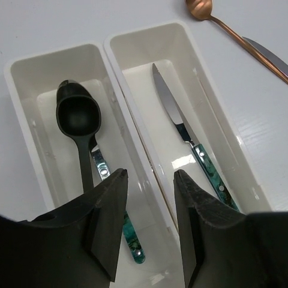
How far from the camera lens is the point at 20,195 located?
25.8cm

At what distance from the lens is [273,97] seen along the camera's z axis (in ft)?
1.04

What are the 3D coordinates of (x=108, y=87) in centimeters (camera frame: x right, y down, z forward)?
(-3.8, -6.2, 25.9)

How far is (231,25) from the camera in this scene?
340 millimetres

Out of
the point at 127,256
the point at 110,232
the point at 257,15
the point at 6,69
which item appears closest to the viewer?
the point at 110,232

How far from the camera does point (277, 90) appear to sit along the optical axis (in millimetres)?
321

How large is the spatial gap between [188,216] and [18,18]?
34.6 cm

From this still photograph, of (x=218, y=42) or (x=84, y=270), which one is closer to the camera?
(x=84, y=270)

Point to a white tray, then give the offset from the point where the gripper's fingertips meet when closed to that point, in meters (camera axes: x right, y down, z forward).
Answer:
[22, 114], offset (-0.112, -0.044, 0.068)

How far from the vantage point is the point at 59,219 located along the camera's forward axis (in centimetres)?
7.3

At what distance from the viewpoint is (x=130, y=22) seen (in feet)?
1.07

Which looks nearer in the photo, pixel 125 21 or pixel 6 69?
pixel 6 69

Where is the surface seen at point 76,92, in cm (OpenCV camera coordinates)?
(-7.0, -5.4, 25.4)

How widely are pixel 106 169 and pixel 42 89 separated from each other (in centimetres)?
11.9

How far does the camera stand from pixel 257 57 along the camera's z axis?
1.076 ft

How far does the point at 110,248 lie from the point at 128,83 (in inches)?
9.07

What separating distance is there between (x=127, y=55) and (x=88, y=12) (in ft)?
0.34

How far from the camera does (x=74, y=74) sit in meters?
0.27
